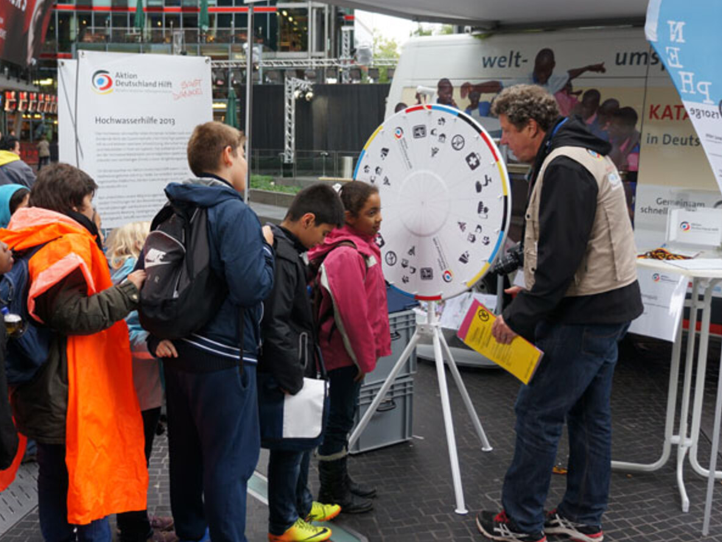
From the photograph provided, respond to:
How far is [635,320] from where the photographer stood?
13.7ft

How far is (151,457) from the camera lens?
16.0 ft

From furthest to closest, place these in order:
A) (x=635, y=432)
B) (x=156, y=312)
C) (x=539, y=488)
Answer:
(x=635, y=432) > (x=539, y=488) > (x=156, y=312)

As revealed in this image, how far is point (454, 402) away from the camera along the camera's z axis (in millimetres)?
6067

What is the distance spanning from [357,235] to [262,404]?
105 cm

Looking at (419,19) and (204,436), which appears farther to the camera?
(419,19)

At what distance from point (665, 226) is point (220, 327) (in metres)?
4.34

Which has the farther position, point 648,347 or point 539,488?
point 648,347

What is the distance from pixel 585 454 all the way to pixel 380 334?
3.75ft

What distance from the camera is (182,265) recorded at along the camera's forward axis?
3.07m

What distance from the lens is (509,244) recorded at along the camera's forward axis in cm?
707

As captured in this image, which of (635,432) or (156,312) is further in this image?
(635,432)

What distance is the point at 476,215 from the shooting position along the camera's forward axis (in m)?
4.15

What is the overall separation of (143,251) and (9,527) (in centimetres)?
180

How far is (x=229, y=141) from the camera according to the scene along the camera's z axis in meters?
3.18

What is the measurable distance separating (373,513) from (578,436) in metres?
1.11

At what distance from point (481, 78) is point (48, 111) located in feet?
139

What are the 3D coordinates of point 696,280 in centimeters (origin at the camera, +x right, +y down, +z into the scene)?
(173, 5, 425)

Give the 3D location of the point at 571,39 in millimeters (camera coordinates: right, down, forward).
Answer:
(1739, -1917, 6719)

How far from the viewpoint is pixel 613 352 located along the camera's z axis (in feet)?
12.5

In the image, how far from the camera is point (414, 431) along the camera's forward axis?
5.41m

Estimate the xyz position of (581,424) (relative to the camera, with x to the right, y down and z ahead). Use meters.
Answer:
(1.05, 0.73, 3.93)

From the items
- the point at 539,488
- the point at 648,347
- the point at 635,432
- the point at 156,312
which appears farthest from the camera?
the point at 648,347
